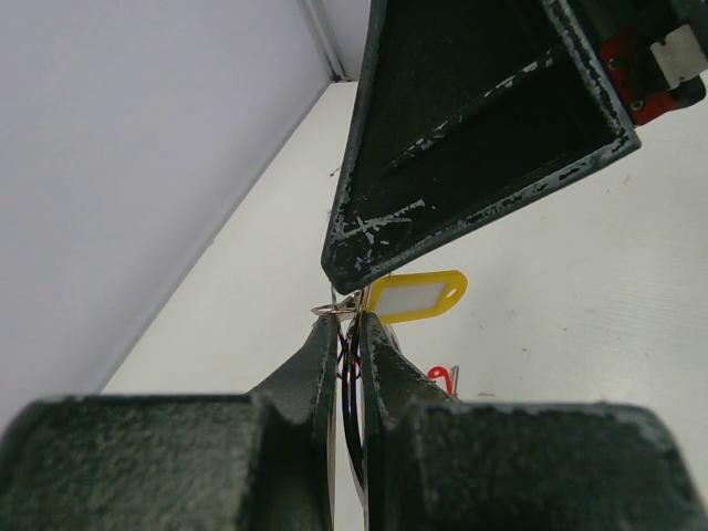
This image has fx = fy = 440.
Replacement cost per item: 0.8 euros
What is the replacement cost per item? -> The replacement cost is 0.8 euros per item.
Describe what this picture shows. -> Two dark gripper fingers meet around a metal ring with a yellow tag, while a worn black triangular part reaches in from above, over a pale surface.
Where along the depth axis is the yellow tag @ <415, 295>, counting from the camera, in cm? -> 15.7
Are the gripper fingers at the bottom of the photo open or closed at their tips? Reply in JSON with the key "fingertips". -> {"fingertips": "closed"}
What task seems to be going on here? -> The gripper seems to be handling a ring with tags on it, next to another black tool part.
